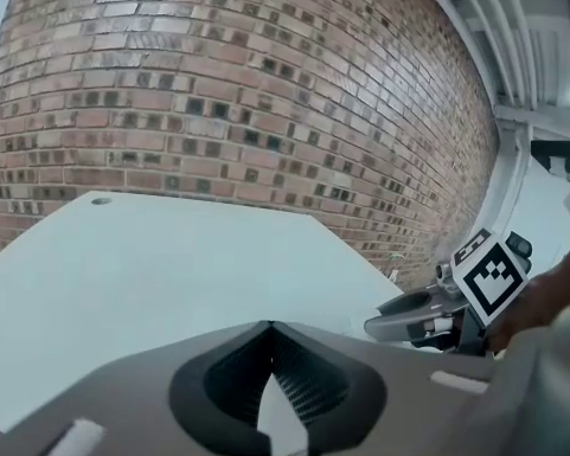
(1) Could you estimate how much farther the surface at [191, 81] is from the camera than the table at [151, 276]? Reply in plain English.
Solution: Seen from the camera, the surface at [191, 81] lies further off than the table at [151, 276] by about 18.2 cm.
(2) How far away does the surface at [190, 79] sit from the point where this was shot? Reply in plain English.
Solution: From the viewpoint of this photo, the surface at [190, 79] is 38.6 cm away.
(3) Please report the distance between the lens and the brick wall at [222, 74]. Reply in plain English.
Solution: The z-distance from the camera to the brick wall at [222, 74] is 41.3 cm.
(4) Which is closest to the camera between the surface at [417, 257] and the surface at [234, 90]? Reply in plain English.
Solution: Between the surface at [234, 90] and the surface at [417, 257], the nearer to the camera turns out to be the surface at [234, 90].
